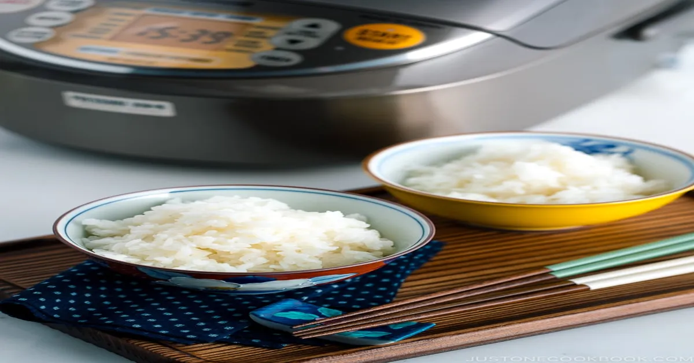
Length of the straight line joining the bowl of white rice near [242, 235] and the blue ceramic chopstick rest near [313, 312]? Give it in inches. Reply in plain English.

distance from the bowl of white rice near [242, 235] to the blue ceramic chopstick rest near [313, 312] is roughly 1.4 inches

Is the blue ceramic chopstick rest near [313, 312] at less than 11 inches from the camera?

no

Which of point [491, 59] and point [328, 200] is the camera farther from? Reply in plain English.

Comparing point [491, 59] with point [328, 200], the object at greater depth is point [491, 59].

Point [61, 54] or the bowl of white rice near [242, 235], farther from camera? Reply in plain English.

Between the bowl of white rice near [242, 235] and point [61, 54], the one that lies farther from the camera is point [61, 54].

